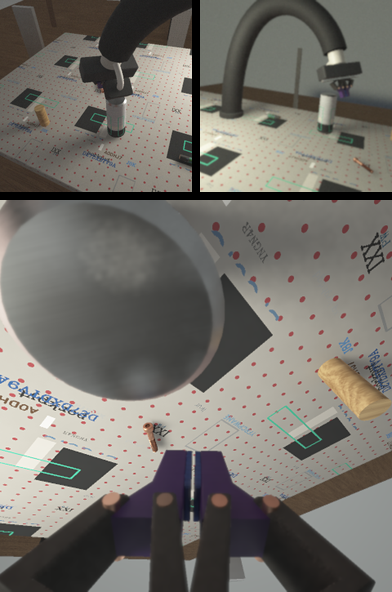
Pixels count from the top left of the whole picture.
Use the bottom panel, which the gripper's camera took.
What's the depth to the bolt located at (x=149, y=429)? Approx. 26.0 centimeters.
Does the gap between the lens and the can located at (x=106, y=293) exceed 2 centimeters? Yes.
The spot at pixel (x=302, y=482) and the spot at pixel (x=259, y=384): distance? Approx. 35.8 centimeters.
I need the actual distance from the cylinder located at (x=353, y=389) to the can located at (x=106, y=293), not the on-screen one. Approx. 23.9 centimeters.
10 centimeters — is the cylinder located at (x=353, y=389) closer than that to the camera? No.
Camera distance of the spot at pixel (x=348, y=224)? Approx. 15.1 centimeters.
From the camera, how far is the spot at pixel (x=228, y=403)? Approx. 26.4 centimeters.
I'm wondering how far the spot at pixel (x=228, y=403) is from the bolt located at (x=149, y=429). Approx. 10.6 centimeters.
